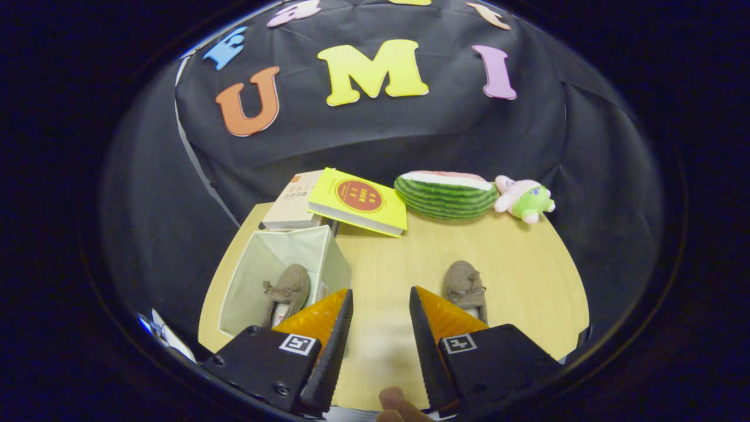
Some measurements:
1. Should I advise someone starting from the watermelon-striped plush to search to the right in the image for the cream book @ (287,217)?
no
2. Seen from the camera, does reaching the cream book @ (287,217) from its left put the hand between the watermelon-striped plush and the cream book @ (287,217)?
no
